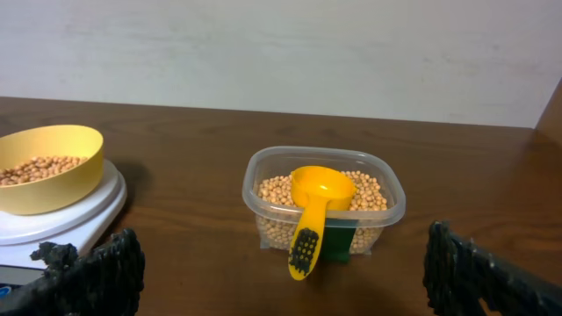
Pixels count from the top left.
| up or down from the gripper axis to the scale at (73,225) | Down |
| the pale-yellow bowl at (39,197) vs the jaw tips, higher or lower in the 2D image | Higher |
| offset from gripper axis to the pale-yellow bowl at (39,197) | Left: 21.6 cm; down: 6.8 cm |
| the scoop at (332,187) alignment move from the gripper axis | Right: 5.7 cm; down: 8.7 cm |
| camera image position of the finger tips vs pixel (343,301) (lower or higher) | Higher |
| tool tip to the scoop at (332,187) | 22.1 cm |
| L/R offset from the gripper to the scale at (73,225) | Left: 20.2 cm |
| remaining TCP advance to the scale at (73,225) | 15.1 cm |
